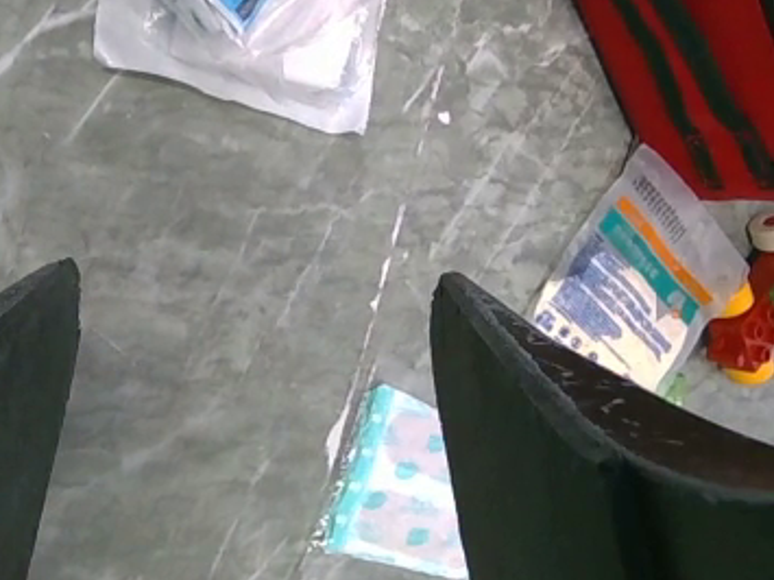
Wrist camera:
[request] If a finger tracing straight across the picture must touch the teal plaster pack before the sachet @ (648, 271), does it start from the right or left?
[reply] left
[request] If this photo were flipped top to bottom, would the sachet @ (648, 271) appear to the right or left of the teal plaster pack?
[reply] right
